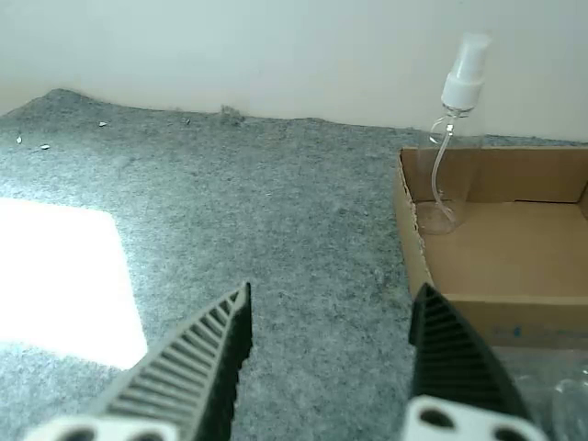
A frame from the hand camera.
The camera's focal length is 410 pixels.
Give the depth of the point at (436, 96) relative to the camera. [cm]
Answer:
The camera is 56.8 cm from the point at (436, 96).
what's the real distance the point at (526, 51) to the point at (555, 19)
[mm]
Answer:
~44 mm
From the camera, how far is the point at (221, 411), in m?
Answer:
About 0.089 m from the camera.
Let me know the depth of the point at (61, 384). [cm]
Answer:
I'd estimate 29.7 cm.
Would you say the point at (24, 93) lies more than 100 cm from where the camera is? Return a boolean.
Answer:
false
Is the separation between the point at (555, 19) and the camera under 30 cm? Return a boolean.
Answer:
false
